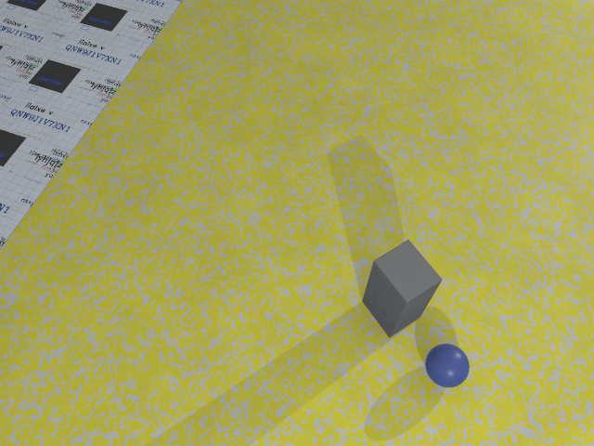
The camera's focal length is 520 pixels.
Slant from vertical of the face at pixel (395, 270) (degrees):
90
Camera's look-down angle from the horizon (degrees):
60
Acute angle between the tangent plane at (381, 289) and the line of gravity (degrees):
0
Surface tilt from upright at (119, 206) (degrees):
90
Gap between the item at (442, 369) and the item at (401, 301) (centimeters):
3.3
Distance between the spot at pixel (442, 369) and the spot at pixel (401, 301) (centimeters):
8.1
